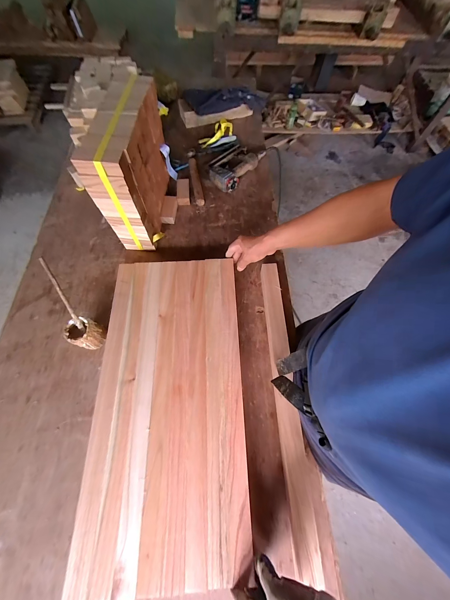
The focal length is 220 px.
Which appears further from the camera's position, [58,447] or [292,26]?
[292,26]

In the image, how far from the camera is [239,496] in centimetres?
44.7

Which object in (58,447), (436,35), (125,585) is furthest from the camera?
(436,35)

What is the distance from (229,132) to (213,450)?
1259mm

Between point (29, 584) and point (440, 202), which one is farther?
point (29, 584)

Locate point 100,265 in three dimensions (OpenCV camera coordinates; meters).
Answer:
(-0.417, -0.117, 0.733)

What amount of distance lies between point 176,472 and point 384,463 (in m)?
0.42

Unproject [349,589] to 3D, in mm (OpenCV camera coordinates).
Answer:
(593, 1375, 1036)

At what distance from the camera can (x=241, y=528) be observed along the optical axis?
433 mm

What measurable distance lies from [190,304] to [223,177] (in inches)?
20.89

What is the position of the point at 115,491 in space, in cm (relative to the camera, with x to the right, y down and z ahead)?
(-22.5, 39.4, 45.0)

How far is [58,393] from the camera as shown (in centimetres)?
56.1

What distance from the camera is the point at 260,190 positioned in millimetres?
889

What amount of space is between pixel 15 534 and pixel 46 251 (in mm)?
720

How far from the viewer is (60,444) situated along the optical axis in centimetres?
52.0

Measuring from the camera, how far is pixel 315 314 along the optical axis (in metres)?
1.55

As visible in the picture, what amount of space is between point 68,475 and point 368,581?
5.019 ft

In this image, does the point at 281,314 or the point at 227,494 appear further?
the point at 281,314

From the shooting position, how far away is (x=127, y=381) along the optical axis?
20.94 inches

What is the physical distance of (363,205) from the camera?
1.229 feet

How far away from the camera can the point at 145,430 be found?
1.609ft

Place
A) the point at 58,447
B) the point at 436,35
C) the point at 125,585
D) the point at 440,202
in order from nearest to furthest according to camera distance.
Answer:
the point at 440,202, the point at 125,585, the point at 58,447, the point at 436,35

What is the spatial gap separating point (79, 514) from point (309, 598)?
1.413ft
